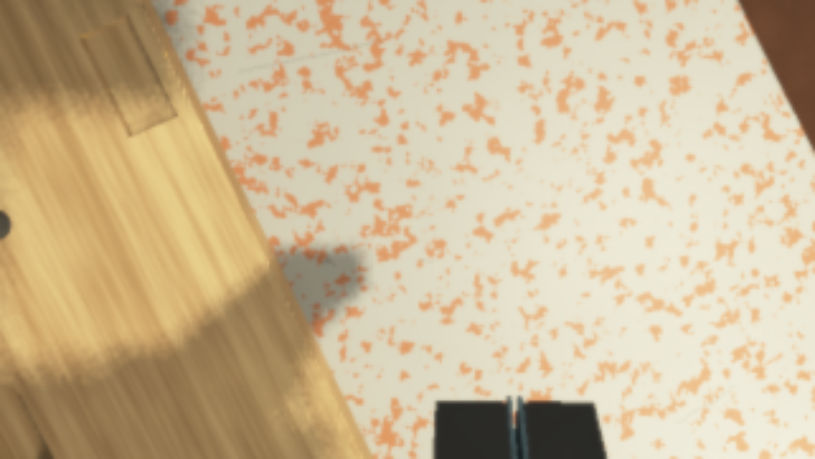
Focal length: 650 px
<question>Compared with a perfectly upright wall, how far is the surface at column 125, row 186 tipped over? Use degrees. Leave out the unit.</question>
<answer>90</answer>
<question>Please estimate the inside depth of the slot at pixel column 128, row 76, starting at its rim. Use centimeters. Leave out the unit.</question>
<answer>0.4</answer>
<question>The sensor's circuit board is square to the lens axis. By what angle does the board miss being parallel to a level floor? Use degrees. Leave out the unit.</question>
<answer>6</answer>
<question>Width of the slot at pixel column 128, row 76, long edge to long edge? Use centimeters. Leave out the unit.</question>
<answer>1.7</answer>
